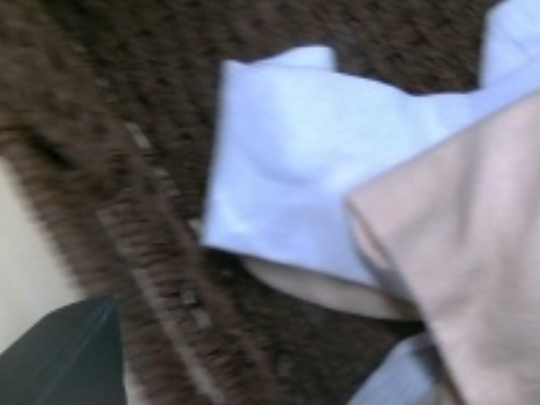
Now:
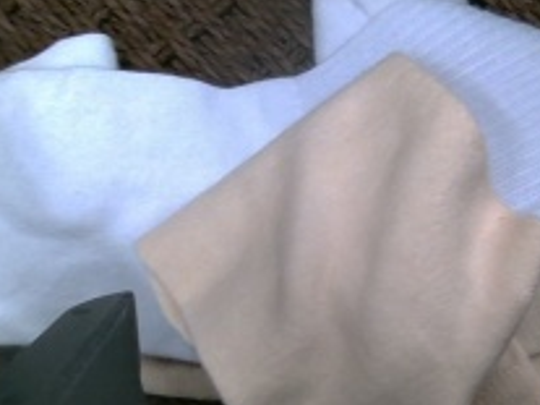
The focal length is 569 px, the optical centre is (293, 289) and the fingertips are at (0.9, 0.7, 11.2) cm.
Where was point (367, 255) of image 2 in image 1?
[526, 210]
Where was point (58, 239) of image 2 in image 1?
[287, 184]
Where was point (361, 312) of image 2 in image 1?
[519, 247]
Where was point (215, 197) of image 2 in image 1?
[412, 166]
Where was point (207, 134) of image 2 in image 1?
[402, 125]
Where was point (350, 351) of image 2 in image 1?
[506, 274]
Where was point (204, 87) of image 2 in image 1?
[400, 93]
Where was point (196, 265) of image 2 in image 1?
[395, 210]
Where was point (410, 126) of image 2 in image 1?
out of view
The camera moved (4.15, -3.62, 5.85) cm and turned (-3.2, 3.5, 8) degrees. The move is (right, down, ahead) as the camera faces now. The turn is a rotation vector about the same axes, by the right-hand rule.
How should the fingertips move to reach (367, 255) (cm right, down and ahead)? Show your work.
Match in image 1: (526, 210)
Lens distortion: small
Without the rotation = (526, 210) rotated by (3.2, -3.5, -8) degrees = (474, 150)
Shift in x = 474 - 367 = 107 px
Pixels from centre = 474 - 293 = 181 px
Depth = (focal length × move right - pixels from centre × move ahead) / shift = (569 × 4.15 - 181 × 5.85) / 107 = (2361.35 - 1058.85) / 107 = 1302.5 / 107 = 12.2 cm
Right of the camera = (x - centre x) × depth / focal length = (367 - 293) × 12.2 / 569 = 1.6 cm
Down from the camera = (y - centre y) × depth / focal length = (255 - 289) × 12.2 / 569 = -0.7 cm
From the fingertips = (right, down, depth) - fingertips = (1.6, -0.7, 12.2) - (0.9, 0.7, 11.2) = (0.7, -1.4, 1.0) cm
Between the fingers? maybe
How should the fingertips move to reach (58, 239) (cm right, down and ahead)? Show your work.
Match in image 1: (287, 184)
Lens distortion: small
Without the rotation = (287, 184) rotated by (3.2, -3.5, -8) degrees = (235, 155)
Shift in x = 235 - 58 = 177 px
Pixels from centre = 235 - 293 = -58 px
Depth = (focal length × move right - pixels from centre × move ahead) / shift = (569 × 4.15 - (-58) × 5.85) / 177 = (2361.35 - (-339.3)) / 177 = 2700.65 / 177 = 15.3 cm
Right of the camera = (x - centre x) × depth / focal length = (58 - 293) × 15.3 / 569 = -6.3 cm
Down from the camera = (y - centre y) × depth / focal length = (239 - 289) × 15.3 / 569 = -1.3 cm
From the fingertips = (right, down, depth) - fingertips = (-6.3, -1.3, 15.3) - (0.9, 0.7, 11.2) = (-7.2, -2.0, 4.1) cm
Between the fingers? no
